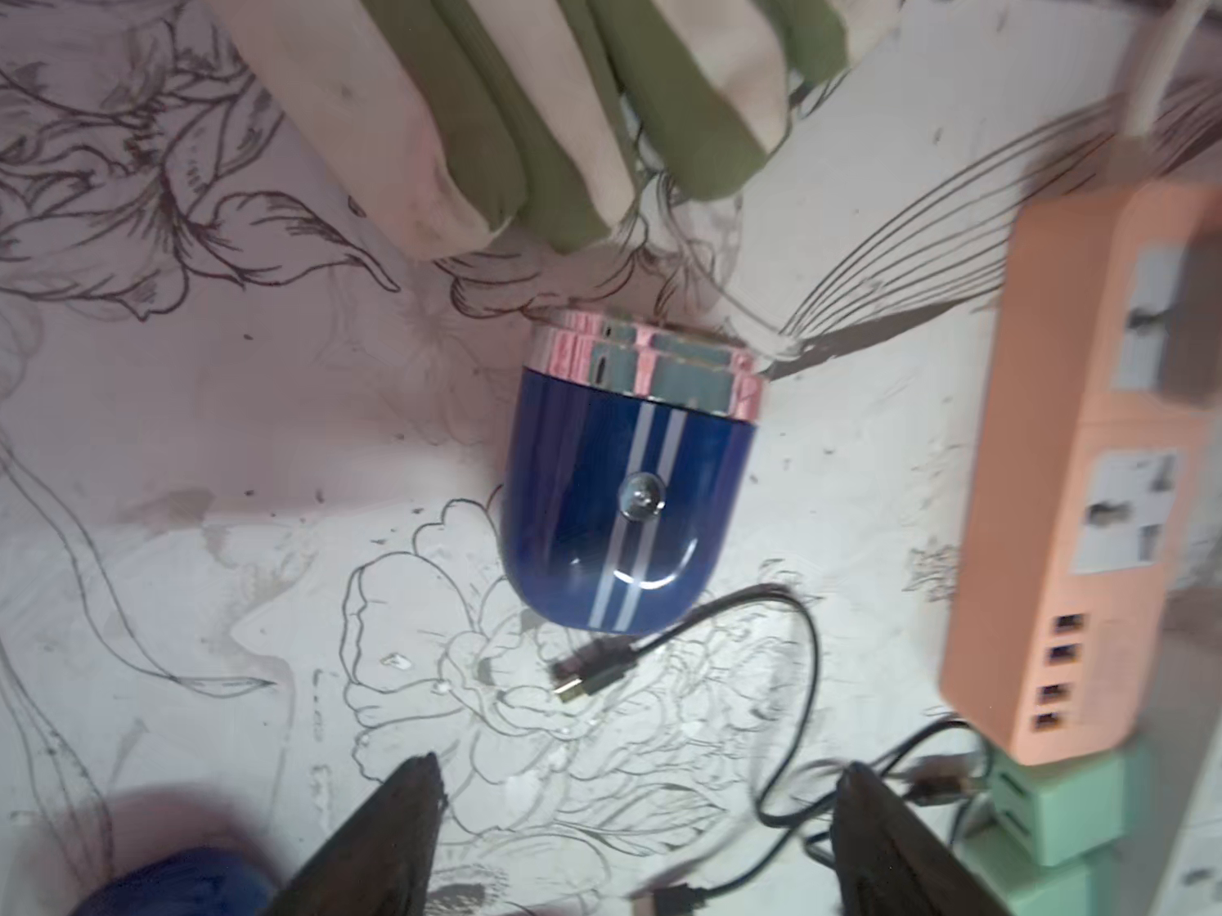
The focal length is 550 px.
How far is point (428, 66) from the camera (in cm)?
10.8
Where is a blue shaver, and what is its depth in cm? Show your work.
Position in the image: (641, 397)
Endpoints: (596, 631), (653, 324)
Size in pixels = √((653 − 596)² + (631 − 324)²) = 312 px
Real size ≈ 6.7 cm
Depth = focal length × real size ÷ size in pixels = 550 × 6.7 ÷ 312 = 11.8 cm
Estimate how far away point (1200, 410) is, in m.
0.155
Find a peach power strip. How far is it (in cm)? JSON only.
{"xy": [1088, 455], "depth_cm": 15.3}
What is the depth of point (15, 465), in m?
0.120
